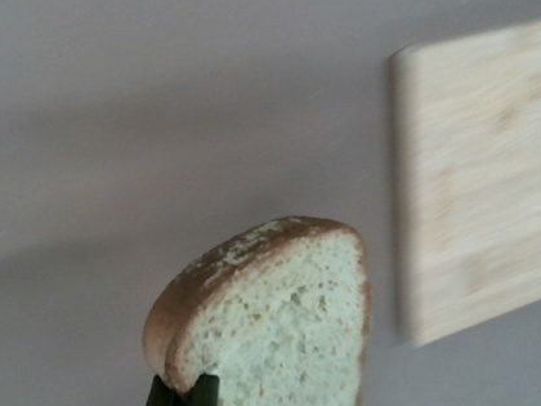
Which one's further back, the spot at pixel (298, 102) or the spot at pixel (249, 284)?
the spot at pixel (298, 102)
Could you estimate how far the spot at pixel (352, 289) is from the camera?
~0.207 m
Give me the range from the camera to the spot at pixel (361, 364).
~0.230 m
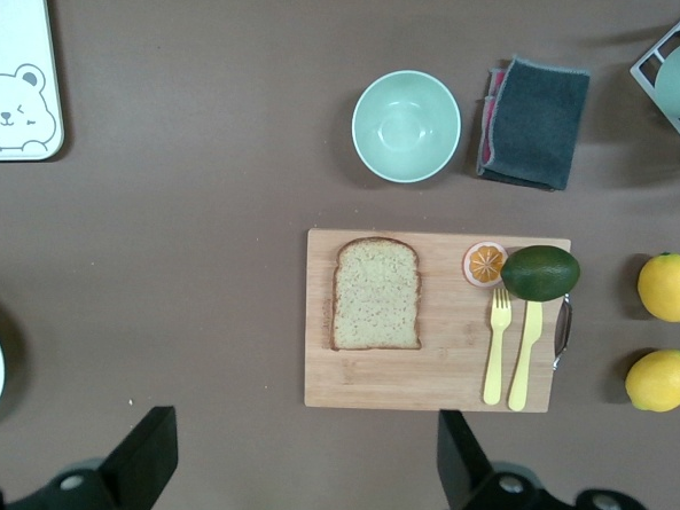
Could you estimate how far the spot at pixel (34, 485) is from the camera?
~0.631 m
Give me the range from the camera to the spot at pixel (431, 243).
~0.551 m
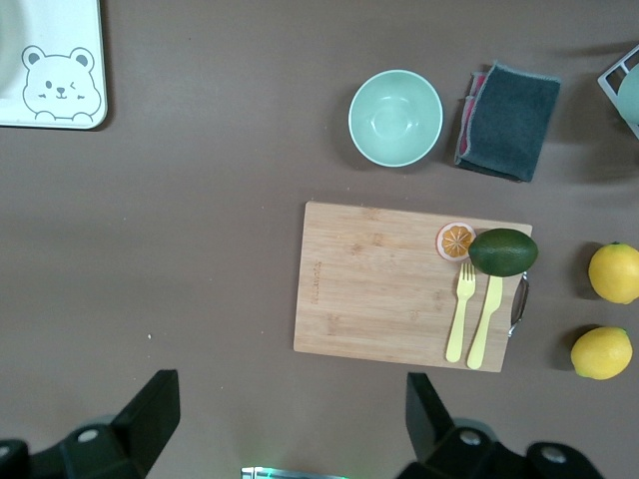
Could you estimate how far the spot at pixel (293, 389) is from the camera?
~0.642 m
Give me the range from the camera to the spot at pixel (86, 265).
~0.616 m
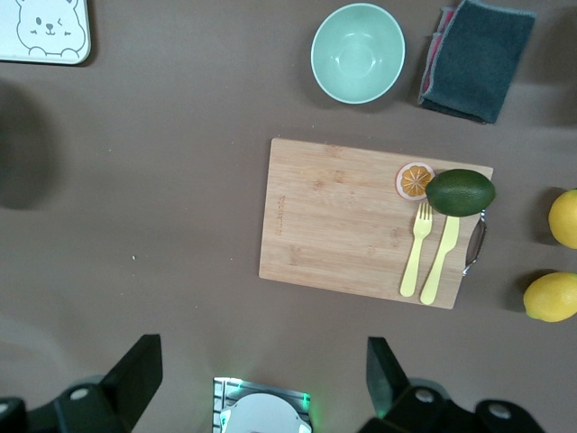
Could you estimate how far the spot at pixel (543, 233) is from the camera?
~0.529 m
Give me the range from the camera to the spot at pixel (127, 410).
~0.119 m
